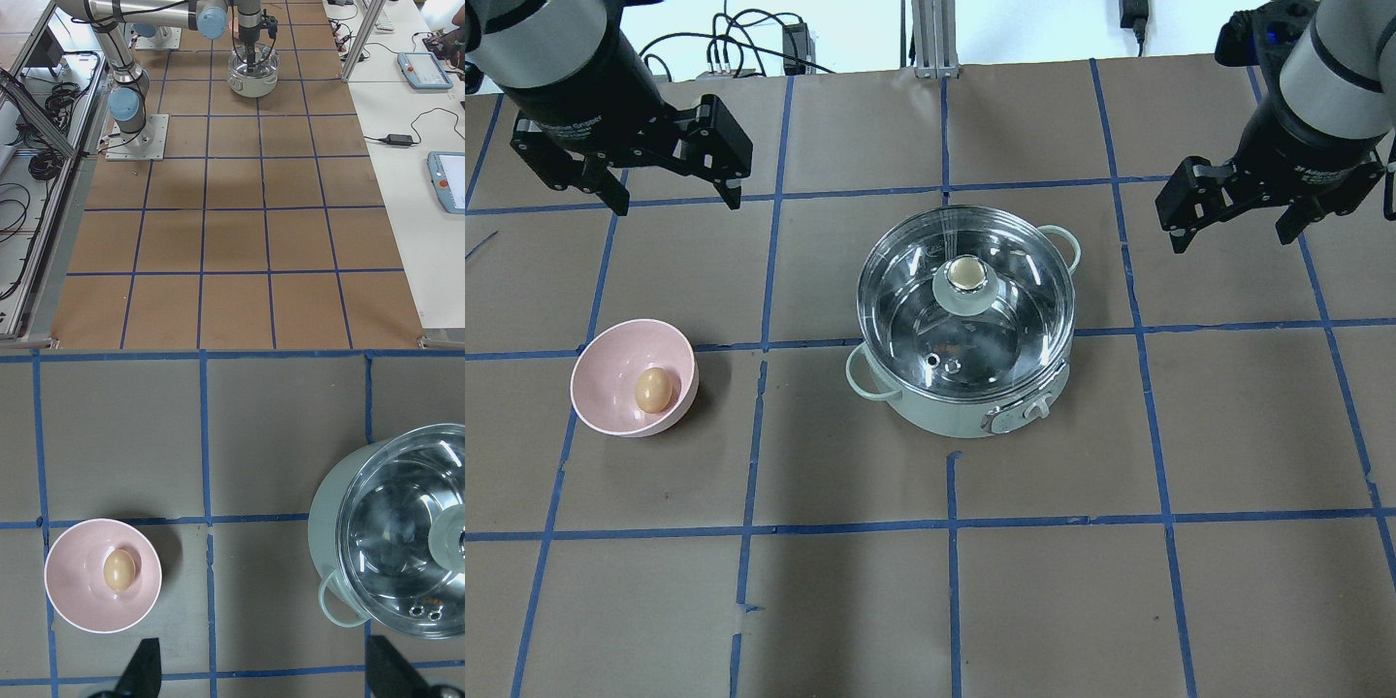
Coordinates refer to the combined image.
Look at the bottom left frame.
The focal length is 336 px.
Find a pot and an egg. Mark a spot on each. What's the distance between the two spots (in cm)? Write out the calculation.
Pot: pixel (327, 516), depth ≈ 40.9 cm
Egg: pixel (118, 570), depth ≈ 46.3 cm
Gap in the image plane ≈ 28.2 cm
Depth gap = 46.3 - 40.9 = 5.4 cm
Straight-line distance = √(gap in the image plane² + depth gap²) = √(28.2² + 5.4²) = 28.7 cm
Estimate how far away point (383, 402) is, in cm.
49.9
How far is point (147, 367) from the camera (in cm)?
48.5
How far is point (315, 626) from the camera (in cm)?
51.4
